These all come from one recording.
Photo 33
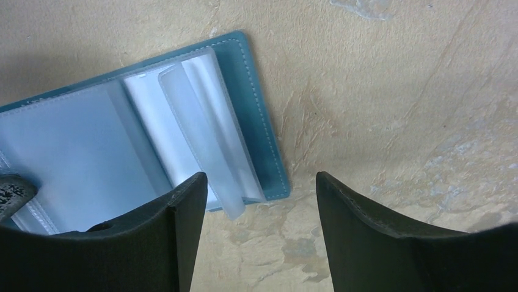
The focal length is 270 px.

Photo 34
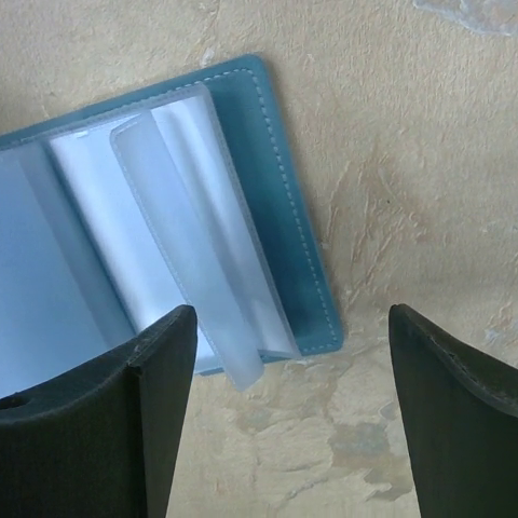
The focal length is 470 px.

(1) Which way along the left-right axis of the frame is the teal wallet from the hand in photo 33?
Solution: Left
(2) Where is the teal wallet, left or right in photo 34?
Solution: Left
